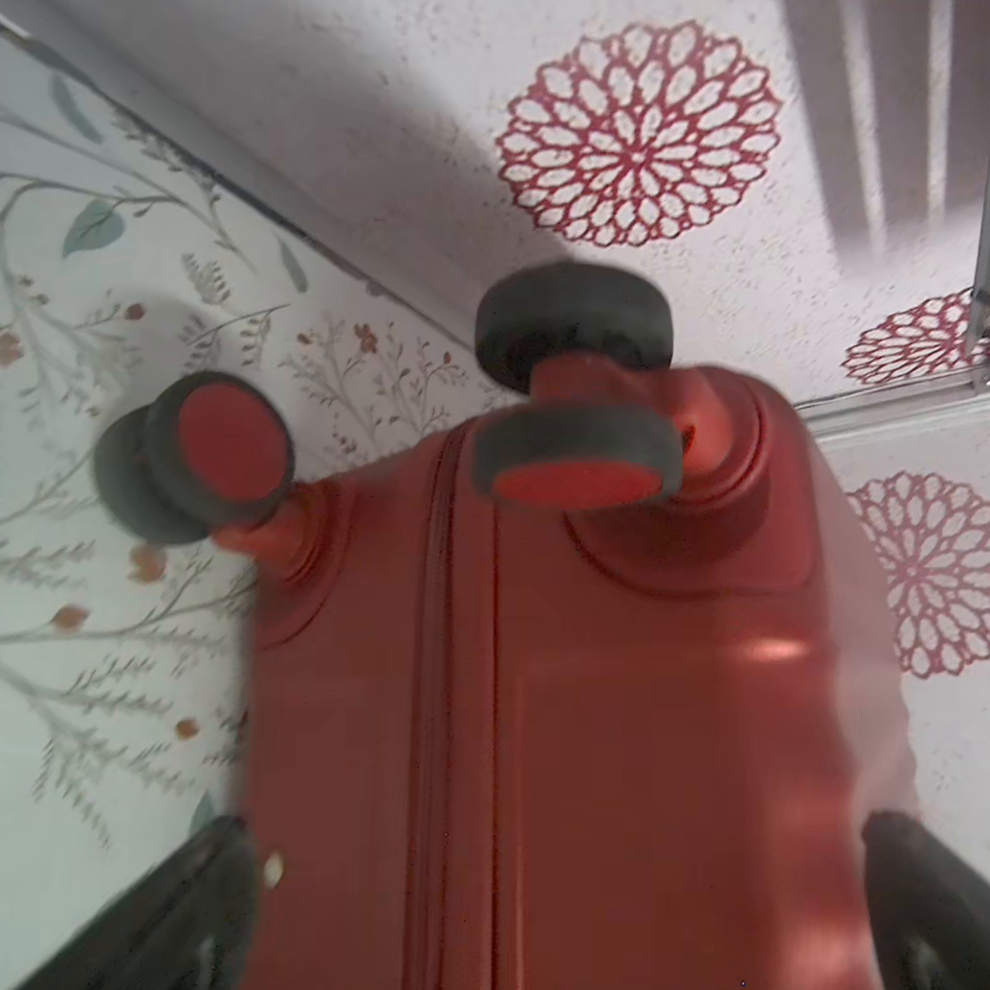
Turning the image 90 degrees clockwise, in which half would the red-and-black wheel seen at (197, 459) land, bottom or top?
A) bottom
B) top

B

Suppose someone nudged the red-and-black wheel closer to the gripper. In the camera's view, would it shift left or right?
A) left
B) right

B

